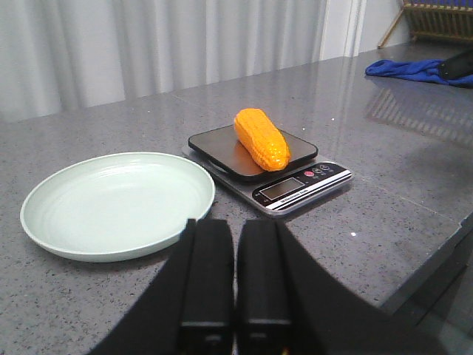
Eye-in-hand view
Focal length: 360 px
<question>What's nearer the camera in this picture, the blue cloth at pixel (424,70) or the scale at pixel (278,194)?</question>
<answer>the scale</answer>
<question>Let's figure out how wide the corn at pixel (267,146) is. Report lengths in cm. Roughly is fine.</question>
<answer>4 centimeters</answer>
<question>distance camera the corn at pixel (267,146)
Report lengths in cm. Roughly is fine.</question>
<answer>42 centimeters</answer>
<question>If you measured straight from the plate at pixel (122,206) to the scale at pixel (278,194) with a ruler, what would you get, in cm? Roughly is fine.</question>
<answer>18 centimeters</answer>
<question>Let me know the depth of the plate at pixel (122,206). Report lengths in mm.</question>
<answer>413 millimeters</answer>
